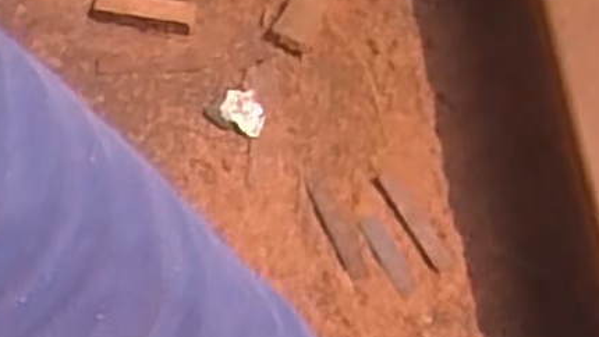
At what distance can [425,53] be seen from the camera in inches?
24.34

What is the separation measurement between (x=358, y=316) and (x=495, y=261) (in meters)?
0.09

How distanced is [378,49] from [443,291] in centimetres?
16.3

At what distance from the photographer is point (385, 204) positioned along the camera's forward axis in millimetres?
571

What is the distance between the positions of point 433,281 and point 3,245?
363 millimetres

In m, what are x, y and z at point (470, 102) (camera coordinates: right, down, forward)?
(0.105, -0.042, 0.607)

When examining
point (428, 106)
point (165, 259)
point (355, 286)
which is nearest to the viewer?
point (165, 259)

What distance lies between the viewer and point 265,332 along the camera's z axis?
29.6cm

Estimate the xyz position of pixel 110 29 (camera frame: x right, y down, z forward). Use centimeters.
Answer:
(-12.3, -9.1, 60.6)

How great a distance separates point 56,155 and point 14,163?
12mm

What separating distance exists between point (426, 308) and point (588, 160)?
11.9 centimetres

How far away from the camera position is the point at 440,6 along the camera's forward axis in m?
0.65

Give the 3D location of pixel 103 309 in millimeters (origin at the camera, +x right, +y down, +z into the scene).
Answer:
(-51, 37, 246)

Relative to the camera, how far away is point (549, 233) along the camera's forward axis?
575mm

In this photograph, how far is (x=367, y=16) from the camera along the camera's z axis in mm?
631

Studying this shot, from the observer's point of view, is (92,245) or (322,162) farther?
(322,162)

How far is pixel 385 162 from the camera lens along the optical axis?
58.7cm

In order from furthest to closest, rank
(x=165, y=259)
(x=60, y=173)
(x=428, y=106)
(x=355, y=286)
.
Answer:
1. (x=428, y=106)
2. (x=355, y=286)
3. (x=165, y=259)
4. (x=60, y=173)

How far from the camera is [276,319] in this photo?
304mm

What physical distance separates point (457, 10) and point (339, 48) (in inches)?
3.49

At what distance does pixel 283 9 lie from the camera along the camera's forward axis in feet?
2.01

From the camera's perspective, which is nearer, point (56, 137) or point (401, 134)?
point (56, 137)

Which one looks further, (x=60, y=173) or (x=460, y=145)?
(x=460, y=145)
